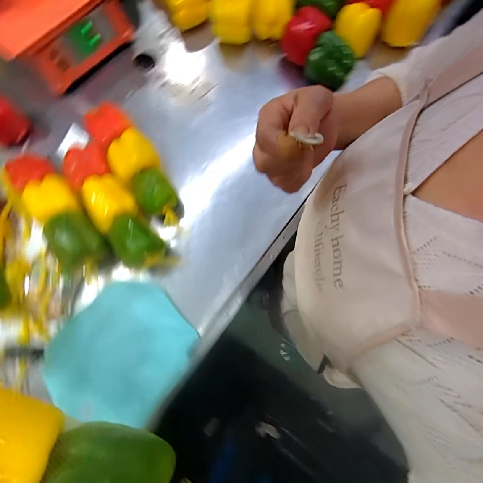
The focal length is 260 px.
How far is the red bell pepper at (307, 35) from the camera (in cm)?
59.5
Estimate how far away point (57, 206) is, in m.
0.484
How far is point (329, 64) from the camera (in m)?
0.561
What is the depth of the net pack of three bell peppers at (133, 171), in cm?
54.4
